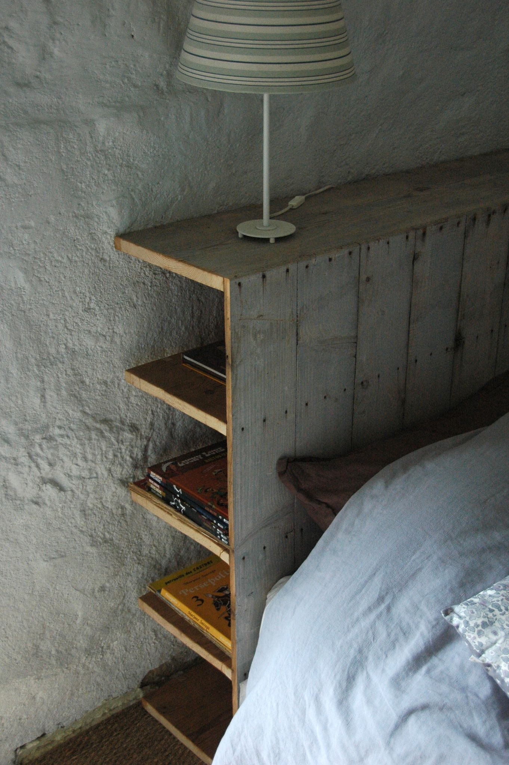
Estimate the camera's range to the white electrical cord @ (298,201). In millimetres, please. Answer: Somewhere near 2680 millimetres.
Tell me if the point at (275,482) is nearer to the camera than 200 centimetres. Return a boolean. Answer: False
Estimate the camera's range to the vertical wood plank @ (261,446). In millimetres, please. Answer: It's about 2391 millimetres away.
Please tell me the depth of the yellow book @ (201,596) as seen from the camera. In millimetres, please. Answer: 2705 millimetres or so.
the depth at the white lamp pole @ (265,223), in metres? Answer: Somewhere near 2.488 metres.
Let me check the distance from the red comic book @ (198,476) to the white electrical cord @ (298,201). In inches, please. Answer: Somewhere around 25.1 inches.
